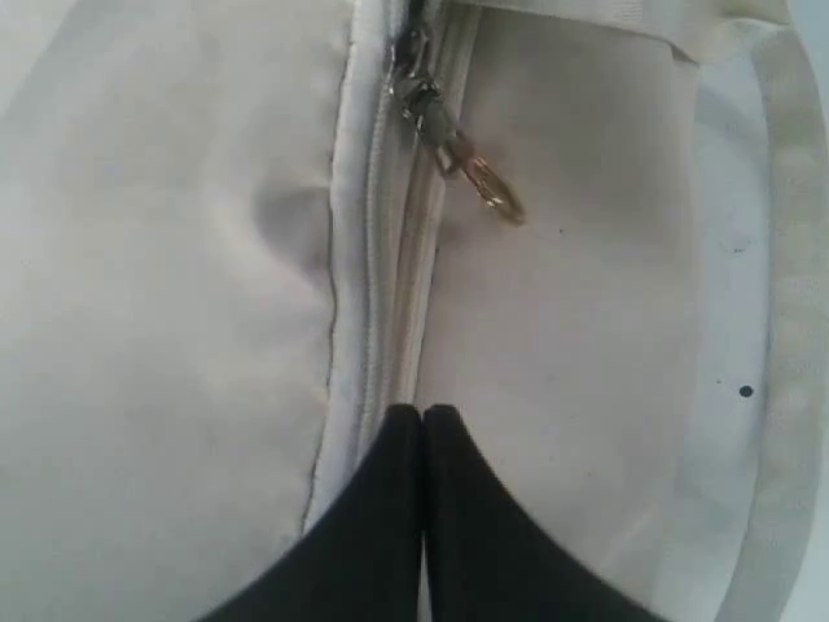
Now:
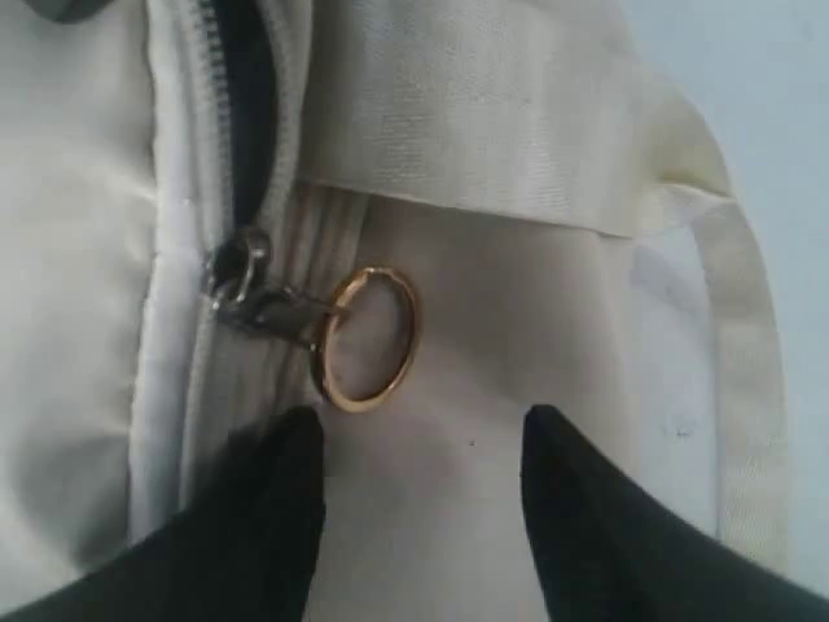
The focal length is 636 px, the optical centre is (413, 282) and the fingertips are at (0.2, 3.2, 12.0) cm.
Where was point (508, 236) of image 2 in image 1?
[596, 47]
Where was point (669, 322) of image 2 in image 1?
[729, 152]
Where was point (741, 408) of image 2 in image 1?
[793, 224]
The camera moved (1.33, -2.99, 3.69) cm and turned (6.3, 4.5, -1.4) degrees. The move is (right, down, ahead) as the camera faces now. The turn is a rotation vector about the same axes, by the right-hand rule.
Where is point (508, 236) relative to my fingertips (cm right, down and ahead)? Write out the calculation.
Same point in image 1: (596, 47)
Lens distortion: small
Corrected for the turn = (596, 47) rotated by (-6.3, -4.5, 1.4) degrees = (542, 131)
Parallax in y = 131 - 236 = -105 px
Pixels from centre = 131 - 282 = -151 px
Depth = (focal length * move down - pixels from centre * move ahead) / parallax = (636 * (-2.99) - (-151) * 3.69) / (-105) = (-1901.64 - (-557.19)) / (-105) = -1344.45 / (-105) = 12.8 cm
Right of the camera = (x - centre x) * depth / focal length = (508 - 413) * 12.8 / 636 = 1.9 cm
Down from the camera = (y - centre y) * depth / focal length = (236 - 282) * 12.8 / 636 = -0.9 cm
Offset = (right, down, depth) - fingertips = (1.9, -0.9, 12.8) - (0.2, 3.2, 12.0) = (1.7, -4.1, 0.8) cm
Would the fingertips close on that exact spot? no
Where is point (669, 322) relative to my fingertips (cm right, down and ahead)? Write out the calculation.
Same point in image 1: (729, 152)
Lens distortion: small
Corrected for the turn = (729, 152) rotated by (-6.3, -4.5, 1.4) degrees = (667, 233)
Parallax in y = 233 - 322 = -89 px
Pixels from centre = 233 - 282 = -49 px
Depth = (focal length * move down - pixels from centre * move ahead) / parallax = (636 * (-2.99) - (-49) * 3.69) / (-89) = (-1901.64 - (-180.81)) / (-89) = -1720.83 / (-89) = 19.3 cm
Right of the camera = (x - centre x) * depth / focal length = (669 - 413) * 19.3 / 636 = 7.8 cm
Down from the camera = (y - centre y) * depth / focal length = (322 - 282) * 19.3 / 636 = 1.2 cm
Offset = (right, down, depth) - fingertips = (7.8, 1.2, 19.3) - (0.2, 3.2, 12.0) = (7.6, -2.0, 7.3) cm
Would the fingertips close on that exact spot? no
